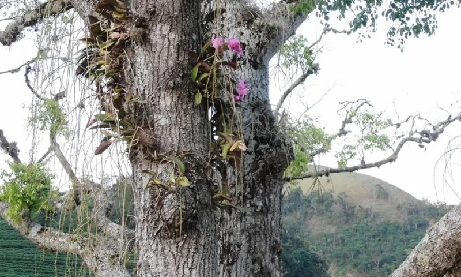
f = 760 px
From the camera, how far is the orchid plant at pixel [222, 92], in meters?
4.632 m
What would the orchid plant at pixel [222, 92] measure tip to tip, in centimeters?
80.0 cm
